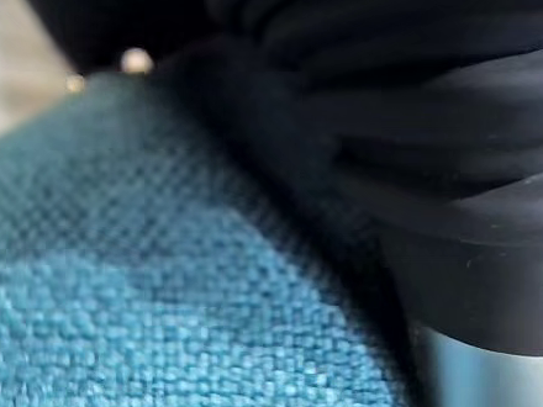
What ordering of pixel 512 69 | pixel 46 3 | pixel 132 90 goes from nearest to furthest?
1. pixel 512 69
2. pixel 132 90
3. pixel 46 3

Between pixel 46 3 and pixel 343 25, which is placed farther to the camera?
pixel 46 3

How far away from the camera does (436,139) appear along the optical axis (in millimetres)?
67

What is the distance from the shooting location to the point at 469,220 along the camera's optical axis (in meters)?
0.070

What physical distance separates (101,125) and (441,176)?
67mm

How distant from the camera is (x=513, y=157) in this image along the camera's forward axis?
0.217ft

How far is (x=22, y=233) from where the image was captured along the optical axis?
6.4cm

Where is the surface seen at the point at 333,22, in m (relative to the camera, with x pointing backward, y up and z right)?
(-0.064, 0.028, 0.009)

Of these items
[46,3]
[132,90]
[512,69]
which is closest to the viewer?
[512,69]

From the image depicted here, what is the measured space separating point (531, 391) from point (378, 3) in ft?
0.257

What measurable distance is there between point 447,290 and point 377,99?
0.039 m

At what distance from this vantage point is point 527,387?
8.0 centimetres

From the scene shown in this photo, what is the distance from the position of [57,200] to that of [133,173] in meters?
0.015

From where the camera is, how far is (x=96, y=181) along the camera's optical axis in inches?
2.88

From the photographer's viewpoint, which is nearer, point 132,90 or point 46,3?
point 132,90

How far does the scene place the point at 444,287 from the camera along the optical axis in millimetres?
78

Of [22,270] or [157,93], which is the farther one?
[157,93]

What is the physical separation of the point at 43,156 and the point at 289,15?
2.09 inches

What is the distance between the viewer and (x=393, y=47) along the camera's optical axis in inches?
2.49

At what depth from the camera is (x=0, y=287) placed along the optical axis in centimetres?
5.9

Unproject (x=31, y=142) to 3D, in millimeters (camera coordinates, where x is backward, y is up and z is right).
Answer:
(-76, 13, -49)

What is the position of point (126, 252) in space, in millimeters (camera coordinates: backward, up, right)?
(-69, -9, -27)

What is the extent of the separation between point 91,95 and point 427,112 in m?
0.070
